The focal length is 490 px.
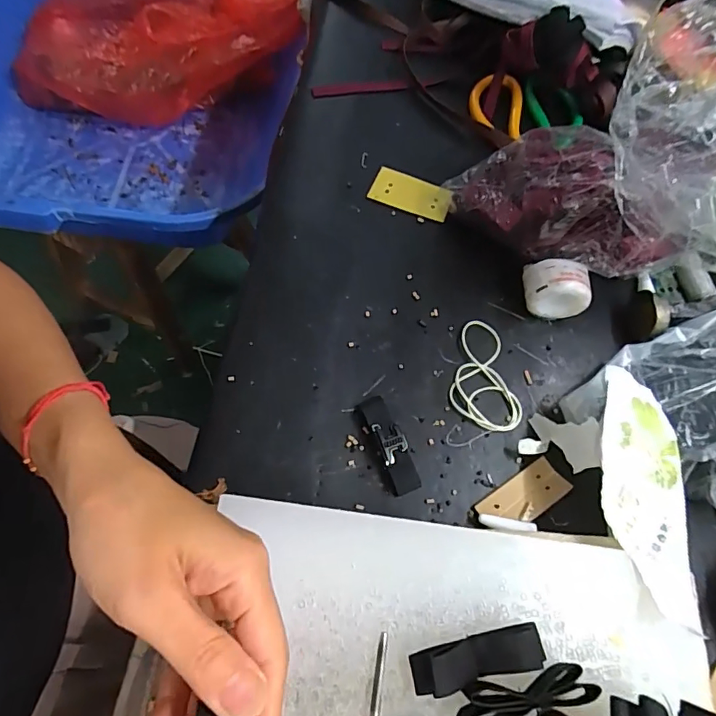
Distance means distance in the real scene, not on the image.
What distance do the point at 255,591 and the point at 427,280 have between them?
26.0 cm

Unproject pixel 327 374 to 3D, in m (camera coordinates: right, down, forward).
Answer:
(-0.021, 0.011, 0.342)

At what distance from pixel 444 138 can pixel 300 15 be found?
0.319 m

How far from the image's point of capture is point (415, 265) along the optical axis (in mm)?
384

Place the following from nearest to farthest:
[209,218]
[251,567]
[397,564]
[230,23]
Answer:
1. [251,567]
2. [397,564]
3. [209,218]
4. [230,23]

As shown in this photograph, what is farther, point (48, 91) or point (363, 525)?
point (48, 91)

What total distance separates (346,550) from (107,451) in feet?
0.422

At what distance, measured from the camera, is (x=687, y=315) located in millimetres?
360

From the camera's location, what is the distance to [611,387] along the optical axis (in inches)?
11.83

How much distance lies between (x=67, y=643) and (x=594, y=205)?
0.437 meters

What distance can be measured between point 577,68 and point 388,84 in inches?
6.56

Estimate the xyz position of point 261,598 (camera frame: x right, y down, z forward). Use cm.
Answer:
(-3.7, 9.3, 18.8)

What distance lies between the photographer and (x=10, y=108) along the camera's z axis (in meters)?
0.746

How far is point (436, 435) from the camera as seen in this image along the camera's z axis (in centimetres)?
33.4

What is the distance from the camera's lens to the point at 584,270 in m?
0.348

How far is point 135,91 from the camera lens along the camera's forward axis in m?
0.697

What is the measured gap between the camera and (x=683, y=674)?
24.8 centimetres

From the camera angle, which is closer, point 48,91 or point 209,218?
point 209,218

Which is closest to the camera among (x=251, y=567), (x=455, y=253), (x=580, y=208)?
(x=251, y=567)

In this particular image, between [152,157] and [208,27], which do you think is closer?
[208,27]

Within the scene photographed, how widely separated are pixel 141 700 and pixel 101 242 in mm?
650

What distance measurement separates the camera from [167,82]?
2.286 ft

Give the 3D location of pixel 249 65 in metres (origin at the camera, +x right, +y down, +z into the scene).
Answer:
(-0.153, -0.412, 0.686)
